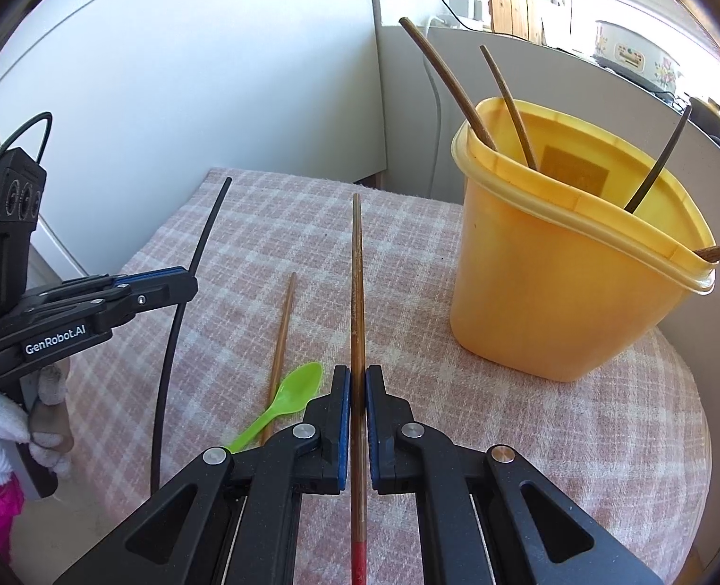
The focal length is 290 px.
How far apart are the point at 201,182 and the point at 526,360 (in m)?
0.454

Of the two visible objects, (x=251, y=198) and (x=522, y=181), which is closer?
(x=522, y=181)

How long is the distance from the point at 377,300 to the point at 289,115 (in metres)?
0.349

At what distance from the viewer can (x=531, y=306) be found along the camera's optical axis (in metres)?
0.116

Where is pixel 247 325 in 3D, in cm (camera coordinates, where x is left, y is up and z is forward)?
(8.7, -2.5, 21.2)

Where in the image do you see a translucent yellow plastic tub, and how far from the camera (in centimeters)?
[552,288], 10.0 centimeters

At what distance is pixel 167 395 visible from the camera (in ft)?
0.584

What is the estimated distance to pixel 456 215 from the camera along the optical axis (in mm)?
268

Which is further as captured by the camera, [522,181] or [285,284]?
[285,284]

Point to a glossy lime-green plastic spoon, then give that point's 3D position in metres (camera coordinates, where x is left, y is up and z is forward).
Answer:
(288, 403), at (0.045, -0.070, 0.170)

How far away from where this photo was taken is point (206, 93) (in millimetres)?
286

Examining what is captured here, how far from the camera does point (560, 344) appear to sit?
125 millimetres

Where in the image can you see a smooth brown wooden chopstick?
[357,278]

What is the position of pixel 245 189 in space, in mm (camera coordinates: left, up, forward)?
(142, 130, 329)

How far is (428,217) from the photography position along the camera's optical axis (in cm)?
26.8

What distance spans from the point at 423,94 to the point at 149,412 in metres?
0.513

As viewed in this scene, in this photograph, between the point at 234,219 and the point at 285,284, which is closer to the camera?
the point at 285,284

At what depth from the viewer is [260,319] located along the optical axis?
214 millimetres

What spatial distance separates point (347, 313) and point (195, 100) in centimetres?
35.5

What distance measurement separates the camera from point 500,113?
127mm

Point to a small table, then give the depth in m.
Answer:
[576,439], 0.133 m
